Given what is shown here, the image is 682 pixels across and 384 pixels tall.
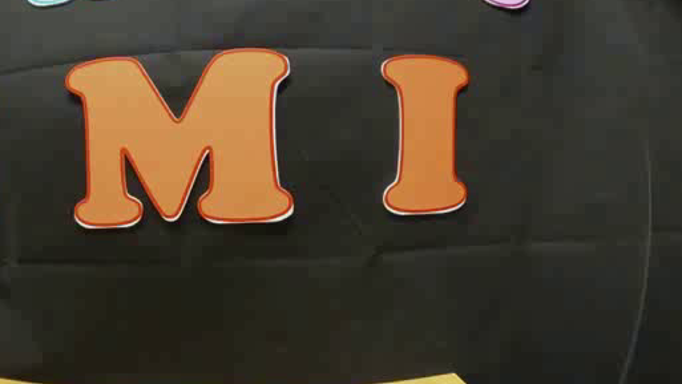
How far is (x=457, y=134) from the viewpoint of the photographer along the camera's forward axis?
0.739 m

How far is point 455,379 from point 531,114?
1.908 ft

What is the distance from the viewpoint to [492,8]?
75.8 centimetres

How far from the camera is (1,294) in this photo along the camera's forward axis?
1.919 ft

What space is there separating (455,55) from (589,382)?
0.832m

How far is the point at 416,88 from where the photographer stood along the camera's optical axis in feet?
2.348

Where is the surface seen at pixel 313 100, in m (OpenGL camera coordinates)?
(-0.038, 0.163, -0.672)

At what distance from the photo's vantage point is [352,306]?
708 millimetres

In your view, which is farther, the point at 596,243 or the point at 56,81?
the point at 596,243

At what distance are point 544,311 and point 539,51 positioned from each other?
0.573 meters

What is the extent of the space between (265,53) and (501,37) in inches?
17.85

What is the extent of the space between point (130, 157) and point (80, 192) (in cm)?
10.4

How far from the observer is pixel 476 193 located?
750mm

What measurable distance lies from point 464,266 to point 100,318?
638mm

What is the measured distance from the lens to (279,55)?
2.134 feet

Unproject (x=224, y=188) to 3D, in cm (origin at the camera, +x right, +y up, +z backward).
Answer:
(-17.2, 1.0, -63.6)

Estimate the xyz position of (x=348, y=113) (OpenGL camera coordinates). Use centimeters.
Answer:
(1.7, 14.1, -68.8)

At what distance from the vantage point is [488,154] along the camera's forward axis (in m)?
0.755

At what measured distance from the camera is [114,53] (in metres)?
0.597
